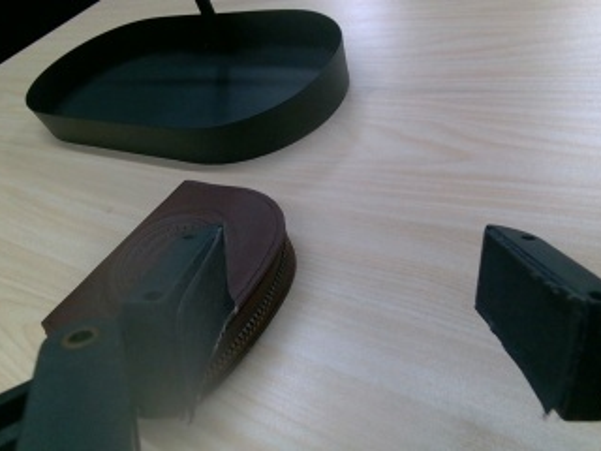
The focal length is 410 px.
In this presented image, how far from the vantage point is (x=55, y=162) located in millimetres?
329

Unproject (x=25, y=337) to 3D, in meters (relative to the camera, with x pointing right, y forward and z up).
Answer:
(-0.141, 0.214, -0.057)

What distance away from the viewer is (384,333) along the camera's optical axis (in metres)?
0.165

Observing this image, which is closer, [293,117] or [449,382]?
[449,382]

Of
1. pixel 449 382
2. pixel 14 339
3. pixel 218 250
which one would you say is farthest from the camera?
pixel 14 339

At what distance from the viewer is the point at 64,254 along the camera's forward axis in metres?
0.250

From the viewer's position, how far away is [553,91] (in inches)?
9.12

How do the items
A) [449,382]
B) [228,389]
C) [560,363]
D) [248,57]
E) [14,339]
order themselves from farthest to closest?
[248,57]
[14,339]
[228,389]
[449,382]
[560,363]

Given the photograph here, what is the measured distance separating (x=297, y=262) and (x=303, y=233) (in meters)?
0.017

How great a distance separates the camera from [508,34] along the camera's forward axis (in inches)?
11.13

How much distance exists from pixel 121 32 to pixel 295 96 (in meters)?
0.271

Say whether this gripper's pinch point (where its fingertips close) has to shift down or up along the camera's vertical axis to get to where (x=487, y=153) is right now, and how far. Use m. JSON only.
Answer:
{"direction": "up", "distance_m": 0.045}

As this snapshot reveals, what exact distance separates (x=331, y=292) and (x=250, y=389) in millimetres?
53

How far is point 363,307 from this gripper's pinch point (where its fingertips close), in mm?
70

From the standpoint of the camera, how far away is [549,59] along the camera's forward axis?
0.252 meters

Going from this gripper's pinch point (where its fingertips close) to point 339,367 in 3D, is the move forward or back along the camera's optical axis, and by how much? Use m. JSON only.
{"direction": "forward", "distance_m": 0.049}

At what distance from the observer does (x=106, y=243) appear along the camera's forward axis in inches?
9.71

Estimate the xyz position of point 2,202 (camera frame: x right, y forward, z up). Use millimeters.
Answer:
(-221, 310, 17)

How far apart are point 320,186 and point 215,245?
14.2cm

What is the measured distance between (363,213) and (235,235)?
0.067 m

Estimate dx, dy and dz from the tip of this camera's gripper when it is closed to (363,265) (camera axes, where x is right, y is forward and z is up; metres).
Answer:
(0.016, 0.077, -0.012)

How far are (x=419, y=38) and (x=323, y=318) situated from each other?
24.3 centimetres

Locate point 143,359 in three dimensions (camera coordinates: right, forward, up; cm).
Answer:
(-2.7, 7.2, -2.3)

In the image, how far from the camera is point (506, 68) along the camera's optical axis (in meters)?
0.257

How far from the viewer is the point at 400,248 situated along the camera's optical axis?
0.189 metres

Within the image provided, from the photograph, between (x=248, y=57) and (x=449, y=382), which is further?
(x=248, y=57)
